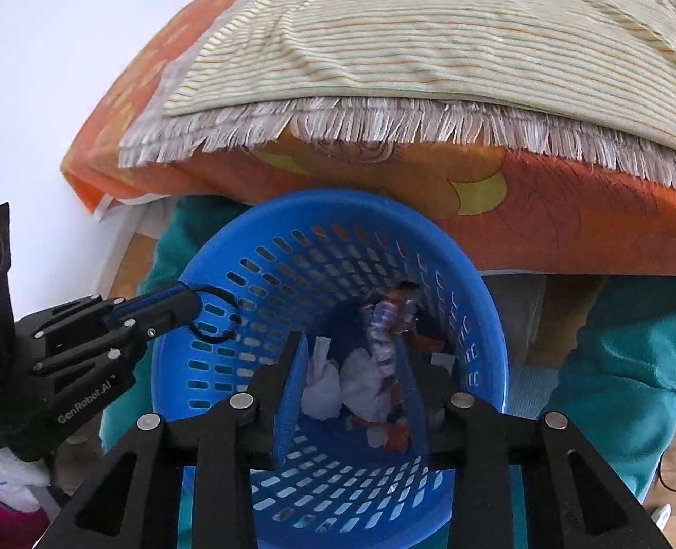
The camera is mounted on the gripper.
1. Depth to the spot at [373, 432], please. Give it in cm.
Its depth is about 36.3 cm.
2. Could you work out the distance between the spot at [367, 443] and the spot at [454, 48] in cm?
Roughly 41.5 cm in a straight line.
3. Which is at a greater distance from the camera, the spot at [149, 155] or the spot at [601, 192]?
I'd go with the spot at [149, 155].
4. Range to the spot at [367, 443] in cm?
About 36.2 cm from the camera.
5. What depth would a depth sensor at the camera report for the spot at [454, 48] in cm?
Depth: 14.4 cm.
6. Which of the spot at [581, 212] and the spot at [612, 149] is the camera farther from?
It would be the spot at [581, 212].
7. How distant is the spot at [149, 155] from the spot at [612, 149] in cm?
34.8 cm or so.
